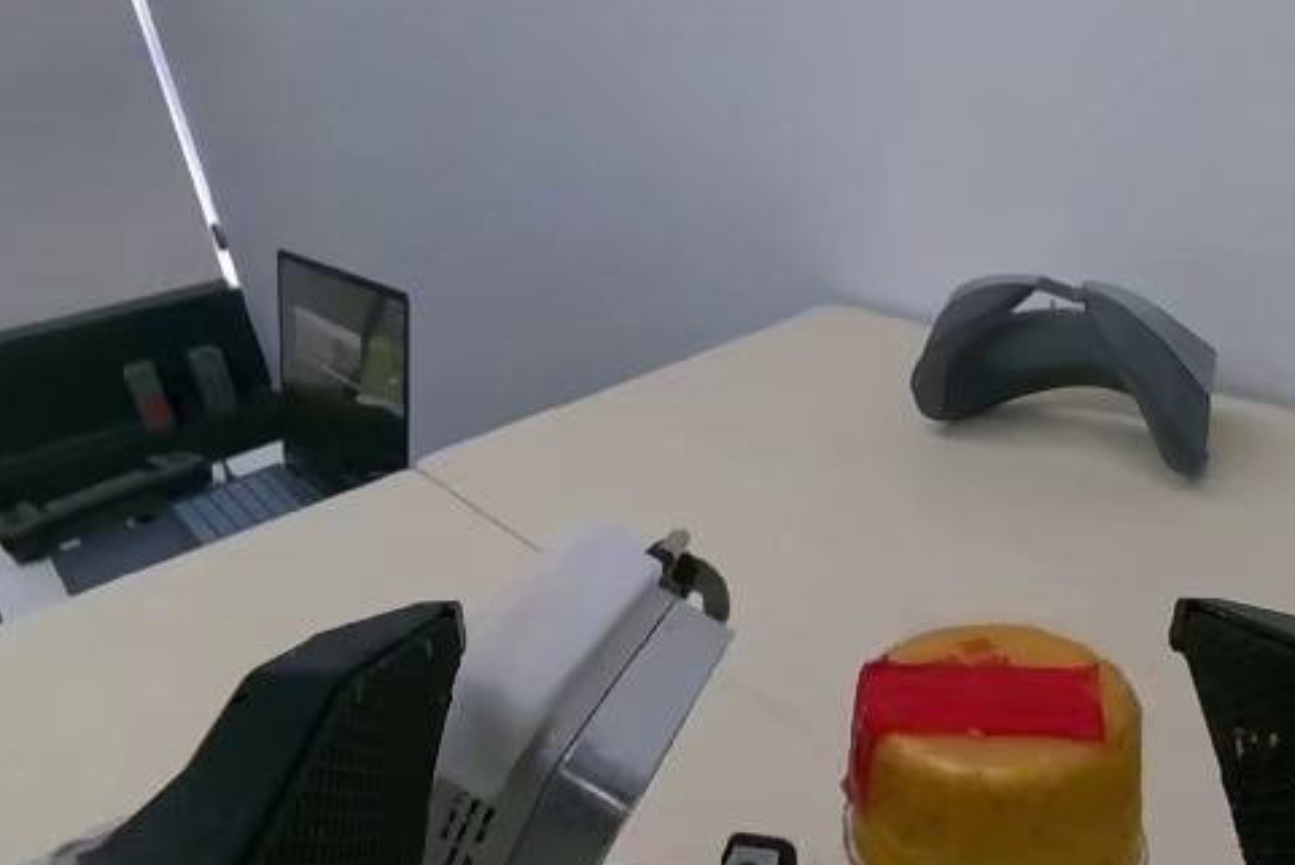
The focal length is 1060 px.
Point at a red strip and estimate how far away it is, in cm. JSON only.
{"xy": [951, 696], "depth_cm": 9.8}
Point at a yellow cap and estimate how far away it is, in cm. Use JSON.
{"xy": [1005, 836], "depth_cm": 9.1}
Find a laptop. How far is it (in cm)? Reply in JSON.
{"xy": [340, 319], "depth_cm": 90.0}
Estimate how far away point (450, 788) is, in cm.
10.4
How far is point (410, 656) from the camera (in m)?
0.086
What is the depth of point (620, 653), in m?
0.116
